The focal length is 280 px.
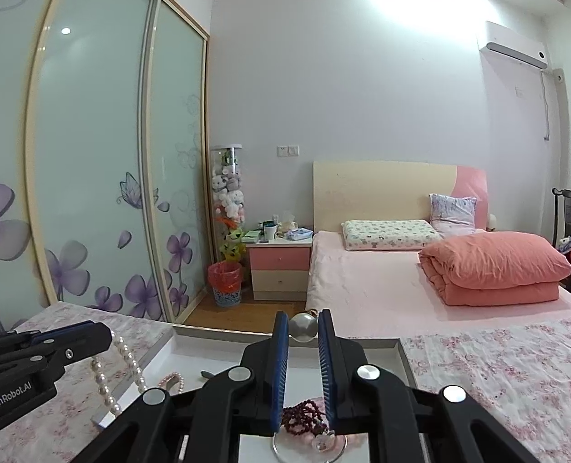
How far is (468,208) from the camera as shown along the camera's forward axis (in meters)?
1.868

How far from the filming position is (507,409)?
0.192 meters

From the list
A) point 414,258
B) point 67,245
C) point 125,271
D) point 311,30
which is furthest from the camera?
point 311,30

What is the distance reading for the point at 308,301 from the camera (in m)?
1.219

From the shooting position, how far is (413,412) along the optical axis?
5.6cm

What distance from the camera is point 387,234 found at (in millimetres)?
1749

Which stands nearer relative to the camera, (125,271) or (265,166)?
(125,271)

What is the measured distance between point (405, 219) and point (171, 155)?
1780 millimetres

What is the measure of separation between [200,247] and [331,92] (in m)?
1.616

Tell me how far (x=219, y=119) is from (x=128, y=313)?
165.4cm

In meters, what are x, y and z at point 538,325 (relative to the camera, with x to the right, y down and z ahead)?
(0.454, 0.162, 0.327)

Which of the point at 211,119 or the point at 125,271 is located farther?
the point at 211,119

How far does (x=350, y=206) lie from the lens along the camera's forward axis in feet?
6.936

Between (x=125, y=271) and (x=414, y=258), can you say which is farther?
(x=414, y=258)

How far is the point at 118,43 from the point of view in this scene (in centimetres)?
103.0

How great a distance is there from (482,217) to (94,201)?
8.642 ft

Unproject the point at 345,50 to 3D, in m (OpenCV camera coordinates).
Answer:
(0.459, -1.501, 1.922)

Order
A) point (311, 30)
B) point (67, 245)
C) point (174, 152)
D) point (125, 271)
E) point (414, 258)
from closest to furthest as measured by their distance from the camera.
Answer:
point (67, 245), point (125, 271), point (414, 258), point (174, 152), point (311, 30)

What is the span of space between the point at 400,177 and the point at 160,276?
1840mm

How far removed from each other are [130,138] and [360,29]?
1.957 meters

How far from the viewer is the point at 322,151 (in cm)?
213.4

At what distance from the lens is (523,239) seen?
38.32 inches

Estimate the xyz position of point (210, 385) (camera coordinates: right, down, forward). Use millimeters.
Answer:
(-22, 44, 71)
